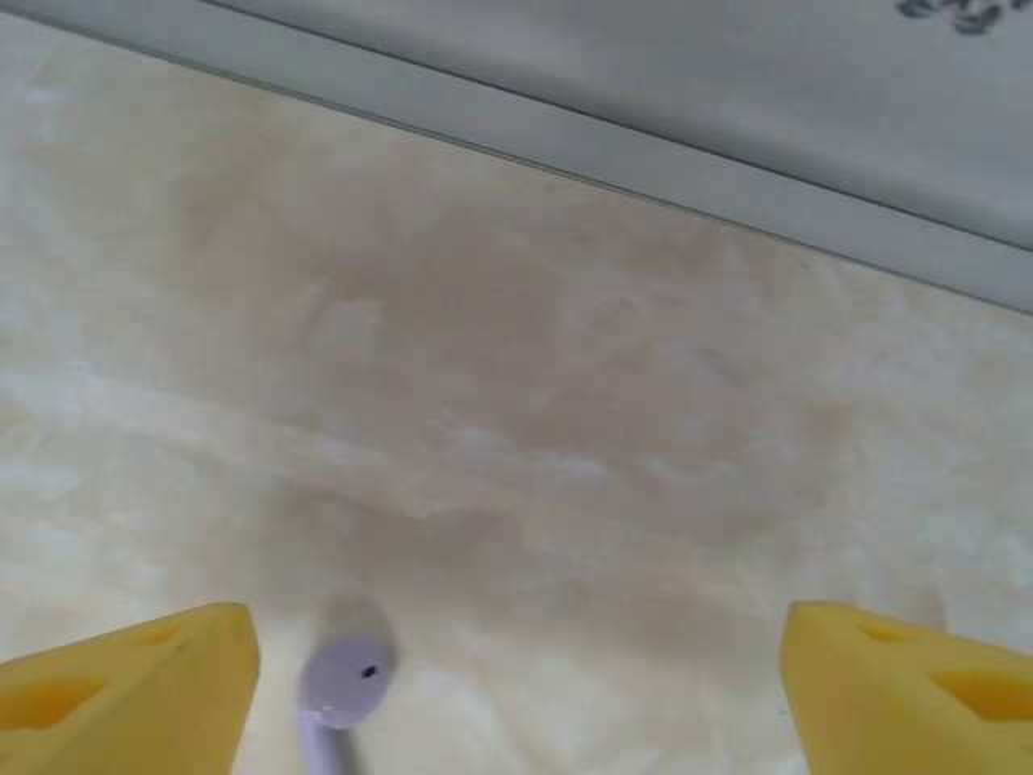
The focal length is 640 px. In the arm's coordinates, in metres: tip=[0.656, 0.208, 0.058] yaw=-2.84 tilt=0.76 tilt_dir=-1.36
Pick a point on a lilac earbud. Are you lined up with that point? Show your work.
Lilac earbud: pixel (346, 677)
Going straight down, the gripper lands at: (503, 623)
Offset right in the picture: about -0.030 m
Offset up in the picture: about -0.009 m
Picture right, in the arm's axes = (cos(yaw), sin(yaw)) = (cos(-2.84), sin(-2.84)) = (-0.955, -0.297)
Picture up, in the arm's axes = (-sin(yaw), cos(yaw)) = (0.297, -0.955)
Move = offset right * picture right + offset up * picture up = -0.030 * (-0.955, -0.297) + (-0.009) * (0.297, -0.955) = (0.026, 0.018) m
Goal = tip + move = (0.656, 0.208) + (0.026, 0.018) = (0.682, 0.226) m
Length of the move = sqrt(0.026^2 + 0.018^2) = 0.032 m
Lined up (within 0.02 m)? 0.032 >= 0.02, so no
